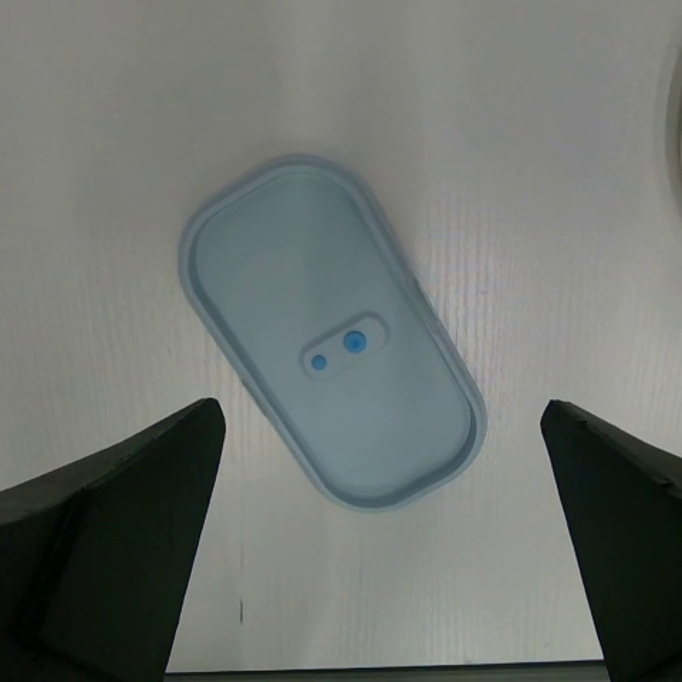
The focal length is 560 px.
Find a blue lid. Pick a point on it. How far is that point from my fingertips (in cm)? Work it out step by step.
Where the fingertips would meet: at (387, 418), depth ≈ 14.9 cm
Blue lid: at (328, 351), depth ≈ 28.3 cm
Forward = object depth − fingertip depth = 28.3 − 14.9 = 13.4 cm
Right of the fingertips ≈ -3.1 cm
Down from the fingertips ≈ -1.7 cm
Total distance = √(forward² + right² + down²) = √(13.4² + (-3.1)² + (-1.7)²) = 13.9 cm
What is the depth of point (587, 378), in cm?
29.8
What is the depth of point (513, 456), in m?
0.307
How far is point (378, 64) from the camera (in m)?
0.253
